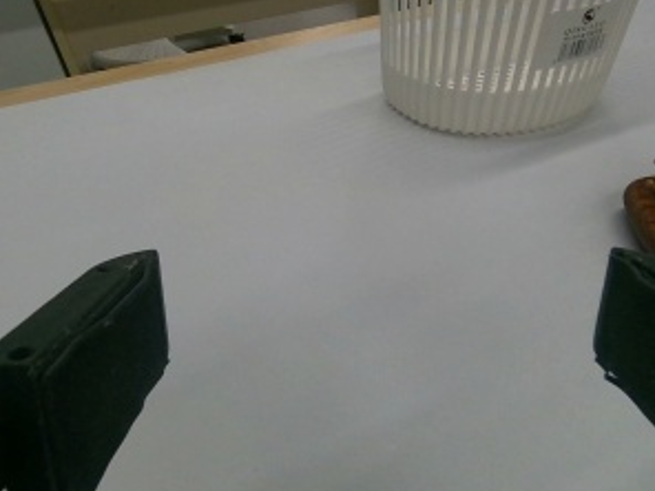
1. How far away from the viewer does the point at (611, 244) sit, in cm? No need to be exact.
Depth: 22 cm.
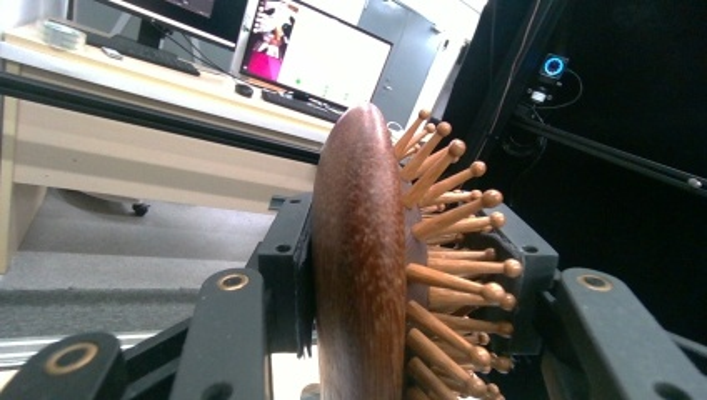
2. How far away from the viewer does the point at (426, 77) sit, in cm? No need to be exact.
Depth: 516 cm.
